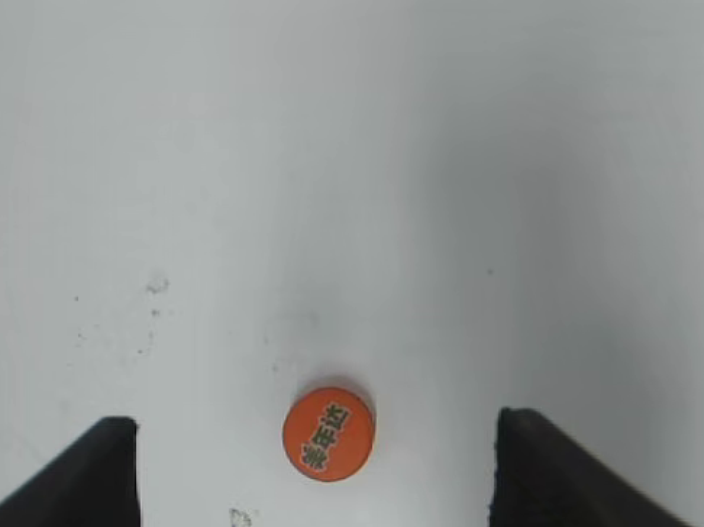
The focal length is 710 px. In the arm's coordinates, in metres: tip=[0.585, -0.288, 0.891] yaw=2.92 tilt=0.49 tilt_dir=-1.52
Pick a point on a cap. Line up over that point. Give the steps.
Cap: at (328, 432)
Going straight down, the gripper lands at: (357, 417)
Gap right in the image: about -0.009 m
Gap up in the image: about -0.004 m
Image right, in the arm's axes = (cos(yaw), sin(yaw)) = (cos(2.92), sin(2.92)) = (-0.976, 0.220)
Image up, in the arm's axes = (-sin(yaw), cos(yaw)) = (-0.220, -0.976)
Move = gap right * image right + gap up * image up = -0.009 * (-0.976, 0.220) + (-0.004) * (-0.220, -0.976) = (0.010, 0.002) m
Target = tip + move = (0.585, -0.288) + (0.010, 0.002) = (0.595, -0.286) m
Length of the move = sqrt(0.010^2 + 0.002^2) = 0.010 m
Lined up before the move (within 0.02 m)? 0.010 < 0.02, so yes
